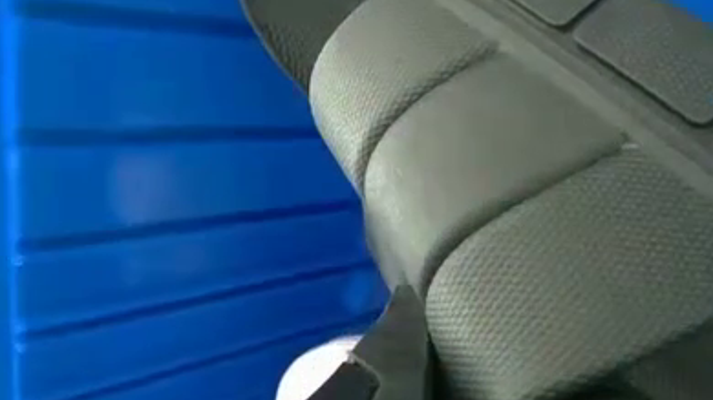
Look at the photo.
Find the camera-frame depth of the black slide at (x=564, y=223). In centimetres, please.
Roughly 7.7 centimetres from the viewpoint.
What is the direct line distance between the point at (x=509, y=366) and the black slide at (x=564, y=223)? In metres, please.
Roughly 0.020 metres.
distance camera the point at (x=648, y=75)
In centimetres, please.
8.6 centimetres, roughly.
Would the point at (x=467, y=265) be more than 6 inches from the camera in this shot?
no
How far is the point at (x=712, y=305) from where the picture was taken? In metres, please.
0.069 metres from the camera.
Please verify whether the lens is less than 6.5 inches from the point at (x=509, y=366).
yes
